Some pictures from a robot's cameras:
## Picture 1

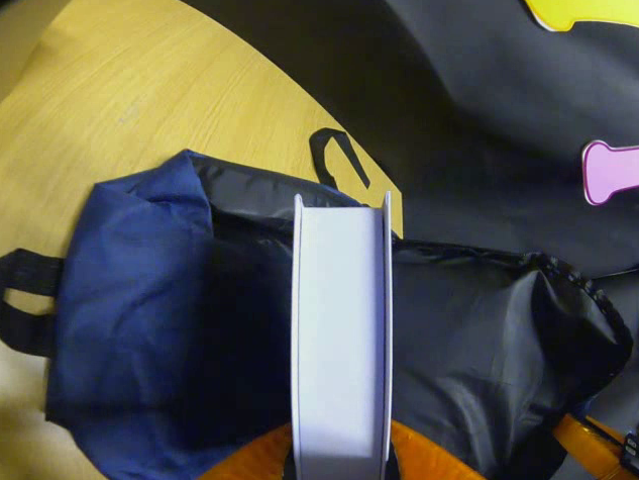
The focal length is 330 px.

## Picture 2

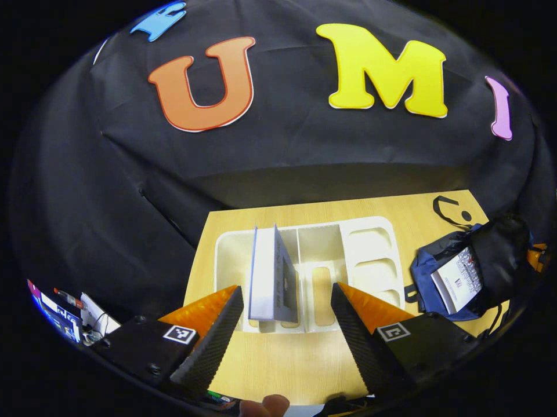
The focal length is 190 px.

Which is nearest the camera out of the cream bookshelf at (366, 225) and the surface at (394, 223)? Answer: The cream bookshelf at (366, 225), I think.
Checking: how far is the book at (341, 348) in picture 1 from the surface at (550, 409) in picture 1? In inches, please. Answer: Somewhere around 6.6 inches.
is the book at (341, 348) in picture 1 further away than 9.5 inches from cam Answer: No.
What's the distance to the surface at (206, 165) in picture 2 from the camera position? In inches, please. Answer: 20.8 inches from the camera.
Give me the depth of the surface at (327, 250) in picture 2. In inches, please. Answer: Estimated at 16.1 inches.
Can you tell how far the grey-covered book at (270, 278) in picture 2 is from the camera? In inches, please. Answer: Estimated at 8.8 inches.
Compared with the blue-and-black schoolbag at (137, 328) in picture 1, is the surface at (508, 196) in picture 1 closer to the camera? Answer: No.
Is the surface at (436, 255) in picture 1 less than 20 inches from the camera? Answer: Yes.
